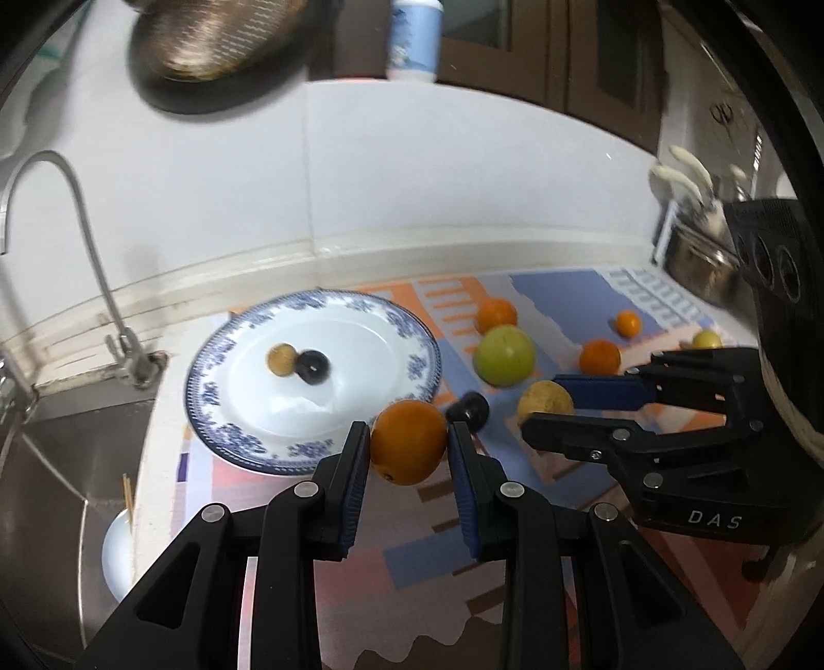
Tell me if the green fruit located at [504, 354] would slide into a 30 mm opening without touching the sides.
No.
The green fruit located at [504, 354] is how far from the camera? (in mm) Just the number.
229
